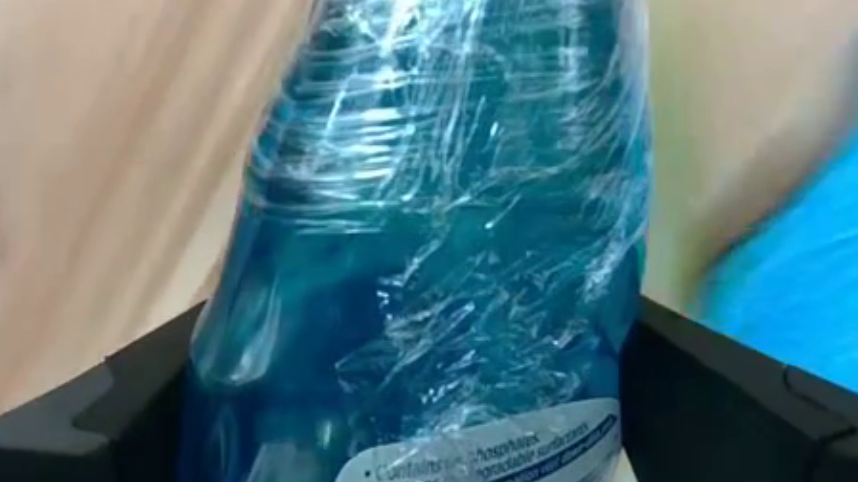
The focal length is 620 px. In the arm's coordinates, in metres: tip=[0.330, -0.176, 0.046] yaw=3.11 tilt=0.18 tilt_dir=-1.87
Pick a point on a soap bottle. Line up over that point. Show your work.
Soap bottle: at (431, 245)
Where the gripper would land: (434, 316)
Error right in the image ≈ -0.007 m
Error up in the image ≈ 0.023 m
Image right, in the arm's axes = (cos(yaw), sin(yaw)) = (cos(3.11), sin(3.11)) = (-1.000, 0.032)
Image up, in the arm's axes = (-sin(yaw), cos(yaw)) = (-0.032, -1.000)
Move = error right × image right + error up × image up = -0.007 × (-1.000, 0.032) + 0.023 × (-0.032, -1.000) = (0.006, -0.023) m
Target = tip + move = (0.330, -0.176) + (0.006, -0.023) = (0.336, -0.199) m
Length of the move = √(0.006² + (-0.023)²) = 0.024 m
Lined up before moving (within 0.02 m)? 0.024 ≥ 0.02, so no
